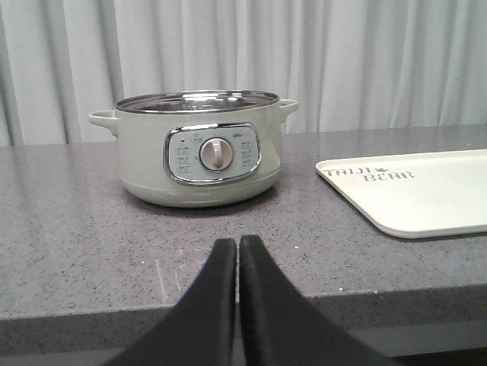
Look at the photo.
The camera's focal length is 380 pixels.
Teleop check — nudging the hand 76 cm forward, would it still be short of the pot near (199, 164)? True or false?
Answer:
False.
left shift needed to align gripper with the pot near (199, 164)? True or false?
Answer:
True.
